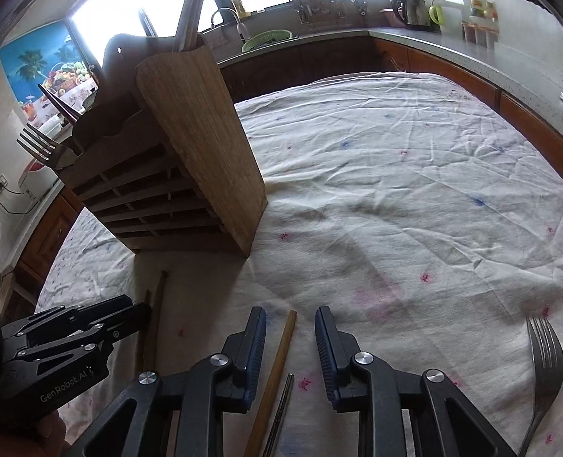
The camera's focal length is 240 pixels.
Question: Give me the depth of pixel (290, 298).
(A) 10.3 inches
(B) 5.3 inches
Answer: B

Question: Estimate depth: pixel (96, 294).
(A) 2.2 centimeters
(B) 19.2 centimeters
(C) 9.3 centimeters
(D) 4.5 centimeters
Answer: B

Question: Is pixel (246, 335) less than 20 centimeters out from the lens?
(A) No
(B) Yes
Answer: B

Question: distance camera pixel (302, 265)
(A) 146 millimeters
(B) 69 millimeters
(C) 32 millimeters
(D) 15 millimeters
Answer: A

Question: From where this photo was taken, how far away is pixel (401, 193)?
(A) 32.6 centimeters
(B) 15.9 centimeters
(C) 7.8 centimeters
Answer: B

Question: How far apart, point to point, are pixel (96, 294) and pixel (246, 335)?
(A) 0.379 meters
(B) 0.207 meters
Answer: B

